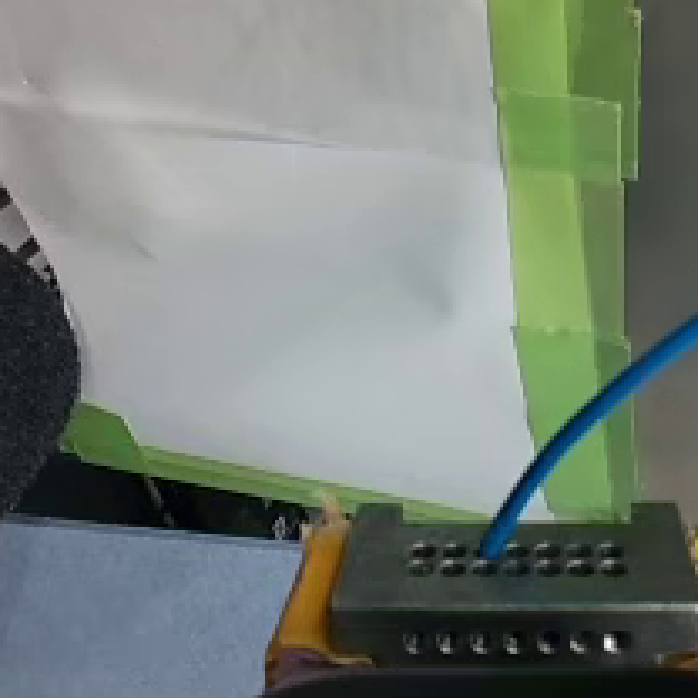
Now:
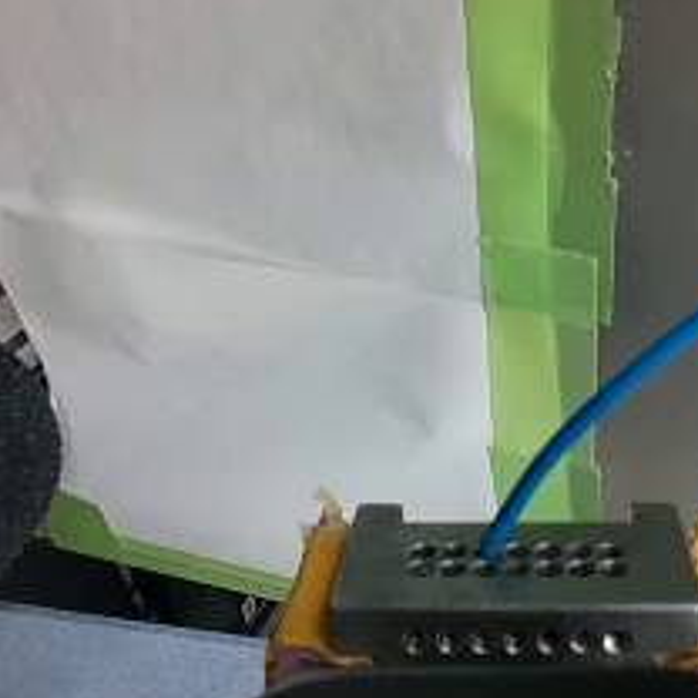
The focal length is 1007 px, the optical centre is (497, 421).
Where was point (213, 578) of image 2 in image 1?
[236, 484]
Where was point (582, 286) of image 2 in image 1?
[605, 138]
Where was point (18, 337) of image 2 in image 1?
[27, 246]
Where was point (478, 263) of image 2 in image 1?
[494, 120]
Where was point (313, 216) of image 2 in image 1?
[318, 82]
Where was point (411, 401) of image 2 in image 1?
[430, 281]
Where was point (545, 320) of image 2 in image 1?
[567, 179]
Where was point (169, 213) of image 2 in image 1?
[169, 92]
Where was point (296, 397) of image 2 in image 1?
[312, 286]
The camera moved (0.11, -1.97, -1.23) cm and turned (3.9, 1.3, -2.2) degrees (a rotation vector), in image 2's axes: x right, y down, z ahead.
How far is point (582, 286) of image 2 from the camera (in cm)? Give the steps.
In image 1: (605, 138)
Lens distortion: small
Corrected for the turn = (605, 138) rotated by (-3.9, -1.3, 2.2) degrees = (590, 215)
Shift in y = 215 − 286 = -71 px
Pixels from centre = 215 − 421 = -206 px
Depth = (focal length × move down − pixels from centre × move ahead) / shift = (1007 × (-1.97) − (-206) × (-1.23)) / (-71) = (-1983.79 − 253.38) / (-71) = -2237.17 / (-71) = 31.5 cm
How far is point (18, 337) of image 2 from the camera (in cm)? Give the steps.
In image 1: (27, 246)
Lens distortion: small
Corrected for the turn = (27, 246) rotated by (-3.9, -1.3, 2.2) degrees = (10, 296)
Shift in y = 296 − 337 = -41 px
Pixels from centre = 296 − 421 = -125 px
Depth = (focal length × move down − pixels from centre × move ahead) / shift = (1007 × (-1.97) − (-125) × (-1.23)) / (-41) = (-1983.79 − 153.75) / (-41) = -2137.54 / (-41) = 52.1 cm
